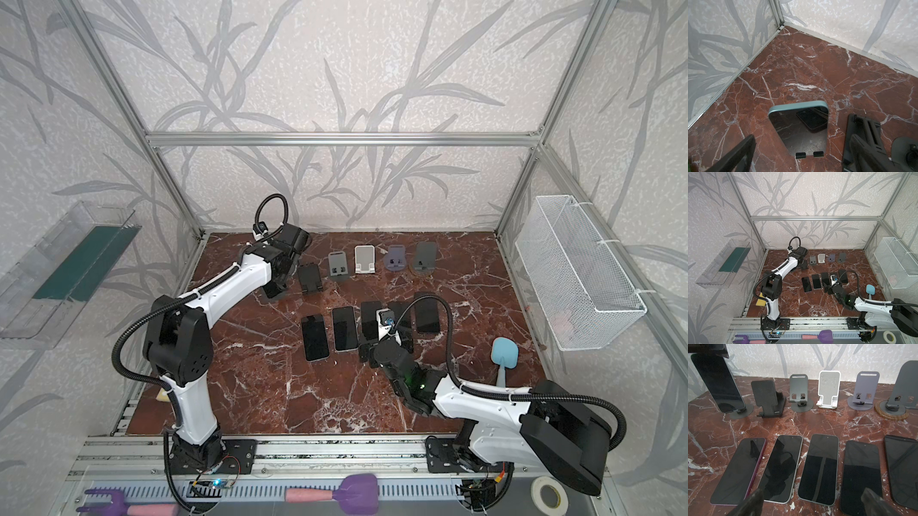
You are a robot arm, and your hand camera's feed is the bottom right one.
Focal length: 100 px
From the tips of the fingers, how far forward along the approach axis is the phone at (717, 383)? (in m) 0.263 metres
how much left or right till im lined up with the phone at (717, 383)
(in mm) Left by 264 millimetres
